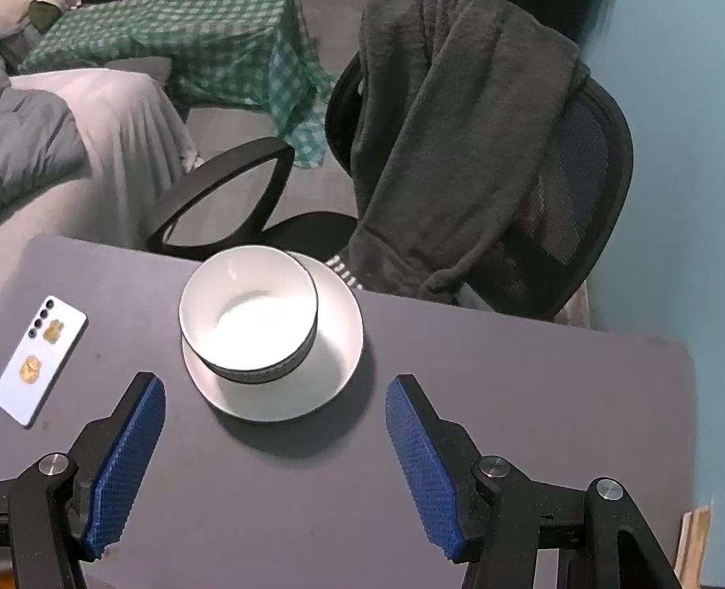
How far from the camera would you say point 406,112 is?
523mm

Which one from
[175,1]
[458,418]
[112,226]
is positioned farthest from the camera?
[175,1]

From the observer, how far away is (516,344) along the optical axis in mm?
429

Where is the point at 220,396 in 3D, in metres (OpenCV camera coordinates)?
(-0.116, 0.087, 0.335)

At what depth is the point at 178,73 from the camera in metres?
1.31

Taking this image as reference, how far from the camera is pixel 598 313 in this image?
794 millimetres

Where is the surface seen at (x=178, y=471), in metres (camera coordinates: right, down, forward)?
(-0.164, 0.167, 0.344)

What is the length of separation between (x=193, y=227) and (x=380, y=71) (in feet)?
3.09

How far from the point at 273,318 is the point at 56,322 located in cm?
28.0

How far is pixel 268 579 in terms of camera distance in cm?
31.0

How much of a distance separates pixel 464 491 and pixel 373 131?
542 mm

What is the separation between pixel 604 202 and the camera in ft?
1.30

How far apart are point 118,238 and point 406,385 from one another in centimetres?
107.6

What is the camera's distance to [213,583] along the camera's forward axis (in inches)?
11.87

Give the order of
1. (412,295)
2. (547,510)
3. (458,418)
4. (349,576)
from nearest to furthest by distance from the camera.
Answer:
(547,510) → (349,576) → (458,418) → (412,295)

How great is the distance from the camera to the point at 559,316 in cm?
93.6

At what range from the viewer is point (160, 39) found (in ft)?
3.81

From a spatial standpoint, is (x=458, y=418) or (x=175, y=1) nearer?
(x=458, y=418)

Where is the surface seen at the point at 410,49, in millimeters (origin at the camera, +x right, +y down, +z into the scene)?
(70, -290, 448)

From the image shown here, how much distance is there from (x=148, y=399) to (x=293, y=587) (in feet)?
1.04

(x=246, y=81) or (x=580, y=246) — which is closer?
(x=580, y=246)

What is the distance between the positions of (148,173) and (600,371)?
1.15 m
